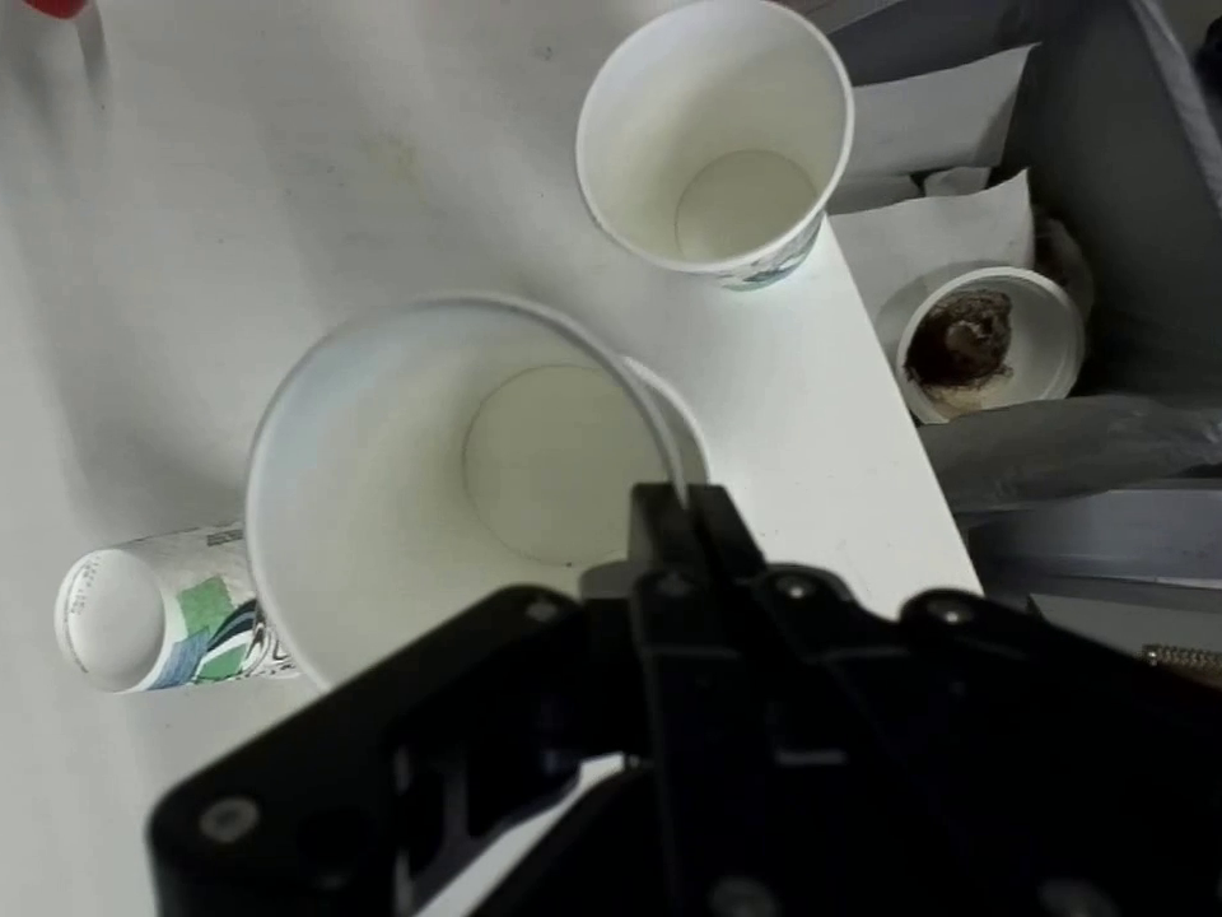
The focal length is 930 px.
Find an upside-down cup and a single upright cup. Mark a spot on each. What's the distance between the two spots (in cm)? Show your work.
Upside-down cup: at (194, 619), depth: about 38.2 cm
Single upright cup: at (717, 115), depth: about 36.7 cm
Difference across the image: about 29.1 cm
Depth difference = 38.2 - 36.7 = 1.5 cm
Distance = sqrt(difference across the image^2 + depth difference^2) = sqrt(29.1^2 + 1.5^2) = 29.1 cm
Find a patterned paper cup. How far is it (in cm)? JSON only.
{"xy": [374, 471], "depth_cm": 23.3}
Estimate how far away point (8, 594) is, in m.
0.55
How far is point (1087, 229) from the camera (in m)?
0.78
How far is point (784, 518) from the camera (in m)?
0.40
